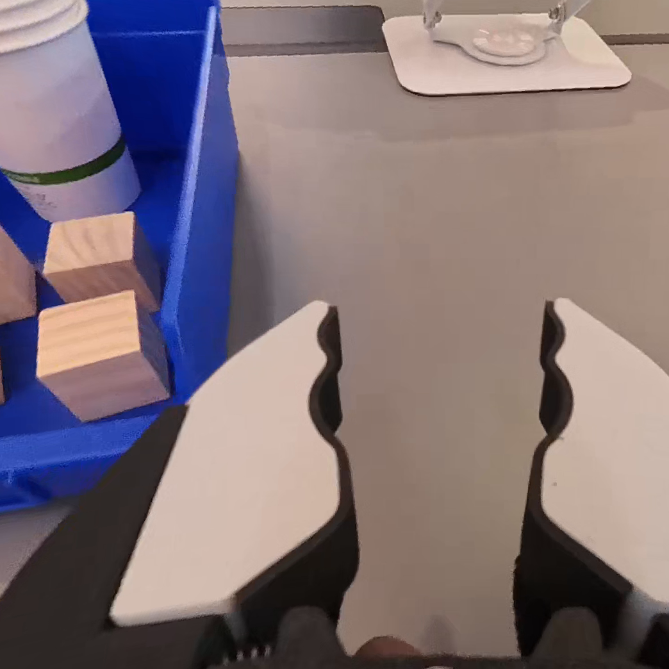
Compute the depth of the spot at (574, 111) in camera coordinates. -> 0.422 meters
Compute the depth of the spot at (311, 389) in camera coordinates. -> 0.097 meters
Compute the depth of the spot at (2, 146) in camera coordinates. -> 0.323 meters
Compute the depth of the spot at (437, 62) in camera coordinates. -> 0.484 meters
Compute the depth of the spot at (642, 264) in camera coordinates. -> 0.299 meters
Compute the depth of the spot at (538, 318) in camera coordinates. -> 0.281 meters
